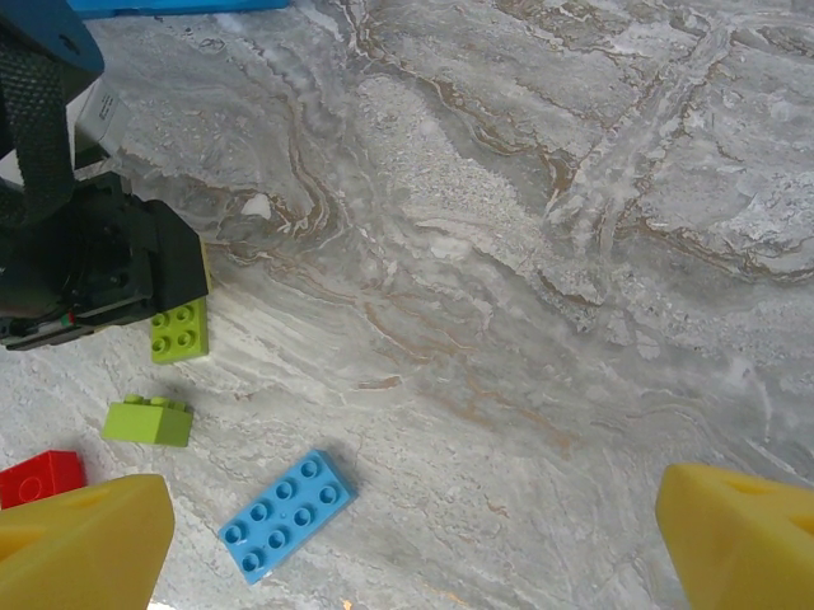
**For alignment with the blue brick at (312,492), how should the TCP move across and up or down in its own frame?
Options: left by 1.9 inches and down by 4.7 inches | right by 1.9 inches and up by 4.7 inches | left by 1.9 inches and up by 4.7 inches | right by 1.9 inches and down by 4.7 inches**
left by 1.9 inches and down by 4.7 inches

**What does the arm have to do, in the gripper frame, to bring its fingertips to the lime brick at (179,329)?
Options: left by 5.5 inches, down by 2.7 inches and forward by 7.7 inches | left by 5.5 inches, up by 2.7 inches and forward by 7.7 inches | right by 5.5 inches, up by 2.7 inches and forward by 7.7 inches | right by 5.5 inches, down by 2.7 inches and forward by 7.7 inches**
left by 5.5 inches, down by 2.7 inches and forward by 7.7 inches

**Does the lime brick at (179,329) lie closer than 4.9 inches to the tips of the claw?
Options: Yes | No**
No

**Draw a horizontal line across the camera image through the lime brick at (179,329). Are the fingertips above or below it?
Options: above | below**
below

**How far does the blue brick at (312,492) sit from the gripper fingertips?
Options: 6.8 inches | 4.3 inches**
6.8 inches

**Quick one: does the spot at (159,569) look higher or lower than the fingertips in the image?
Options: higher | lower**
lower

